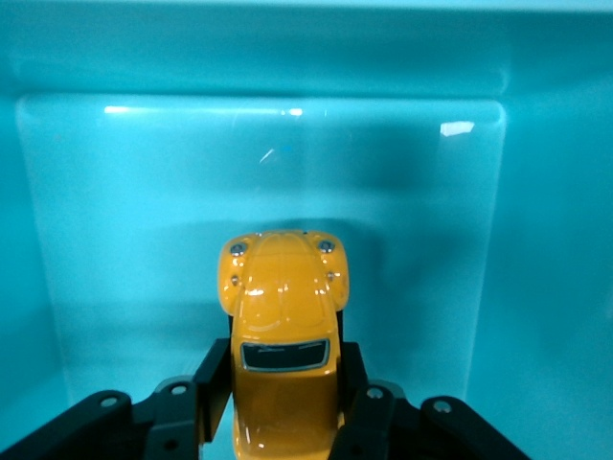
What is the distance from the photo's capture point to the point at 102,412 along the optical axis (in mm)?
102

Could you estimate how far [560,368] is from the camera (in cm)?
14.7

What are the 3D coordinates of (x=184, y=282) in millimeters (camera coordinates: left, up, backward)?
(64, -25, -191)

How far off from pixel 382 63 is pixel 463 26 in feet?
0.122

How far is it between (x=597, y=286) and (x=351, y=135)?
11.3 centimetres

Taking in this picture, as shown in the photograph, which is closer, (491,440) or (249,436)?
(491,440)

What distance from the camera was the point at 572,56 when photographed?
10.4cm

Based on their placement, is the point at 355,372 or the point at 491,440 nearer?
the point at 491,440

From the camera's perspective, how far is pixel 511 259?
17.4cm

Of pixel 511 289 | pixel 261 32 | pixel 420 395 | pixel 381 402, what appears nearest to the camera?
pixel 261 32

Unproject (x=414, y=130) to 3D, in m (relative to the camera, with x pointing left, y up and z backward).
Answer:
(-0.049, 0.048, -0.173)

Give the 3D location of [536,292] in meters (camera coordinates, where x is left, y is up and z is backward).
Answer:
(-0.098, -0.025, -0.159)

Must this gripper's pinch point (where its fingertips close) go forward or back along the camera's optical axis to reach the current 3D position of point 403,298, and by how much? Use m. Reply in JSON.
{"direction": "forward", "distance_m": 0.030}

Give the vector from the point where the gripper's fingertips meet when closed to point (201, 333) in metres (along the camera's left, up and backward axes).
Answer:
(0.048, 0.009, -0.034)

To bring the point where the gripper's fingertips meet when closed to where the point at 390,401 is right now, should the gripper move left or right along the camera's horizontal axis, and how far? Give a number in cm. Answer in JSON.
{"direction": "right", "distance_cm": 3.5}

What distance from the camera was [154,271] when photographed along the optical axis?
18.9 centimetres

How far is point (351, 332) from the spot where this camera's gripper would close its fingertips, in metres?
0.049

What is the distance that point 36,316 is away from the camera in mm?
179

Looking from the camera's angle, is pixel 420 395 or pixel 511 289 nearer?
pixel 511 289

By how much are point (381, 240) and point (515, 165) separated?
0.070 metres

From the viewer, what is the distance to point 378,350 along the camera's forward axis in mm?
202

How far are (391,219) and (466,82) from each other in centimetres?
6.9

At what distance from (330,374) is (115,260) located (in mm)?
127

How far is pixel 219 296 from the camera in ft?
0.459

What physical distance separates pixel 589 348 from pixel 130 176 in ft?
0.669

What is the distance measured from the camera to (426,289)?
19.4 centimetres

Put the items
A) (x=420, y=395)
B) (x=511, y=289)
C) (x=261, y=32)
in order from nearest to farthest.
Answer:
(x=261, y=32), (x=511, y=289), (x=420, y=395)
